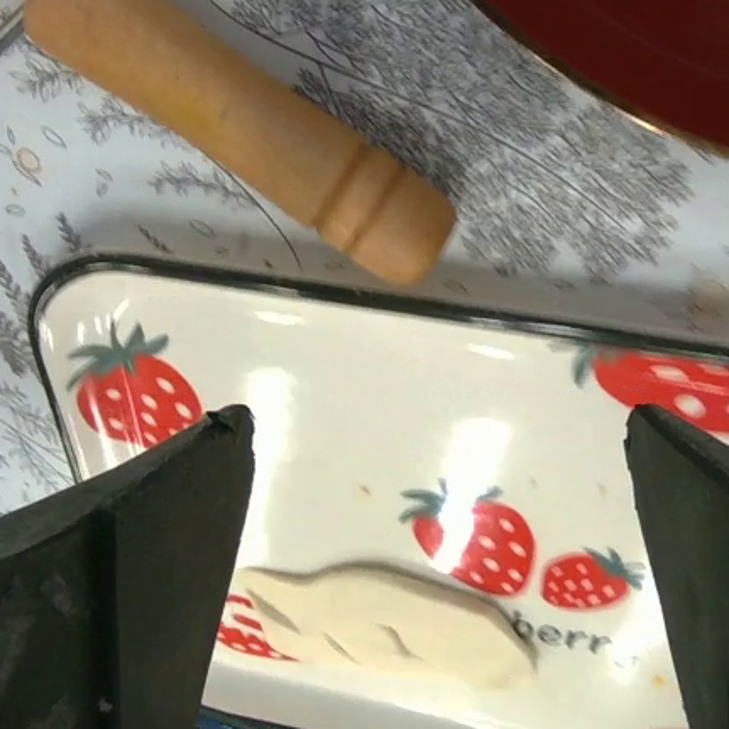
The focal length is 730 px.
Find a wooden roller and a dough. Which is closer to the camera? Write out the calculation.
Wooden roller: pixel (100, 19), depth ≈ 17.3 cm
Dough: pixel (364, 618), depth ≈ 31.7 cm
Depths: 17.3 < 31.7
Closer to the camera: wooden roller
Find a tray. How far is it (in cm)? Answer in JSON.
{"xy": [418, 400], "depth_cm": 24.7}
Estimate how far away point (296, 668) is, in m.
0.36
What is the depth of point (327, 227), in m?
0.19
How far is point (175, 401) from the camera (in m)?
0.27
